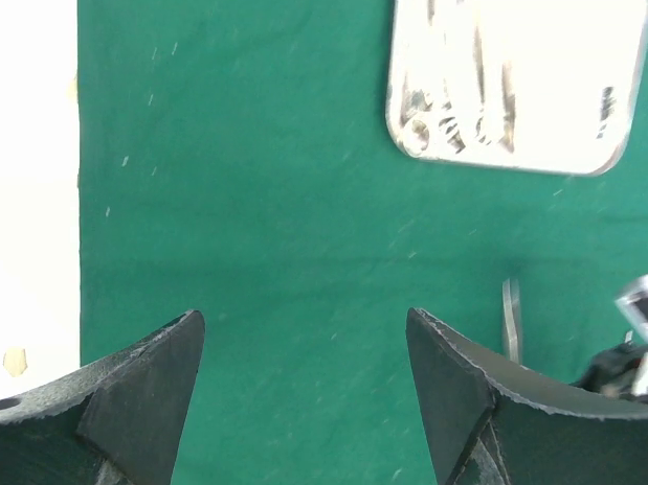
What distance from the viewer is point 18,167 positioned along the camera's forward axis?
0.711ft

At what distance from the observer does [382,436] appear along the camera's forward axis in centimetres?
33.2

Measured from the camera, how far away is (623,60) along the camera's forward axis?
36.1 cm

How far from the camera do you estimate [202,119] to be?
24.5cm

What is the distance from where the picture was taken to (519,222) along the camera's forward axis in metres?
0.35

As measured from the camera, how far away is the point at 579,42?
0.34 metres

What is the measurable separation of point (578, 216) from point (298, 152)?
276 millimetres

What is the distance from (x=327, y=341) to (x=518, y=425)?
0.24m

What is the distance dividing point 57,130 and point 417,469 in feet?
1.21

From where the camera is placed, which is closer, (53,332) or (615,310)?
(53,332)

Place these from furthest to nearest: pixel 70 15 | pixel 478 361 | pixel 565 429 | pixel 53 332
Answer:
pixel 53 332 → pixel 70 15 → pixel 478 361 → pixel 565 429

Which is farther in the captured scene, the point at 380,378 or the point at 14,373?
the point at 380,378

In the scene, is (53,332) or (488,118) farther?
(488,118)

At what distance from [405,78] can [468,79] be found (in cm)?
5.5

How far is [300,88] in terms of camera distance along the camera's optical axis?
263 millimetres

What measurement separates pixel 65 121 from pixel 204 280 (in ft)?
0.38

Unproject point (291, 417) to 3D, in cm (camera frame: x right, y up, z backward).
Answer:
(-2.4, -12.9, -29.8)

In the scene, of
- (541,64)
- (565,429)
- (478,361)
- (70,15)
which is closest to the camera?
(565,429)

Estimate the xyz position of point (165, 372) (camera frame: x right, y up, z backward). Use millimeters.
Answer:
(-43, -35, -110)

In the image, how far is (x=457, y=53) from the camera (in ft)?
0.97

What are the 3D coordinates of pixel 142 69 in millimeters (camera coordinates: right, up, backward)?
(-102, 97, -229)

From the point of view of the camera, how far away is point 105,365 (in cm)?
9.4

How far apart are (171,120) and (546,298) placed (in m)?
0.35
